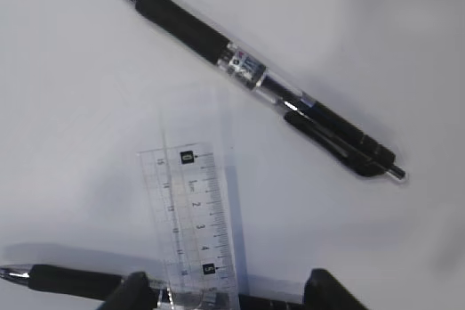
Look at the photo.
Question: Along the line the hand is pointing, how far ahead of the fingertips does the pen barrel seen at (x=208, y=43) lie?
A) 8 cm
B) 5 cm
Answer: A

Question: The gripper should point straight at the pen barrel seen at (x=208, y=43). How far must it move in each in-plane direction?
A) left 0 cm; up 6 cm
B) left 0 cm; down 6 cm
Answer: A

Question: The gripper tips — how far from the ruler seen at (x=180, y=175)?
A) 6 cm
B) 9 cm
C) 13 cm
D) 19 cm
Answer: A

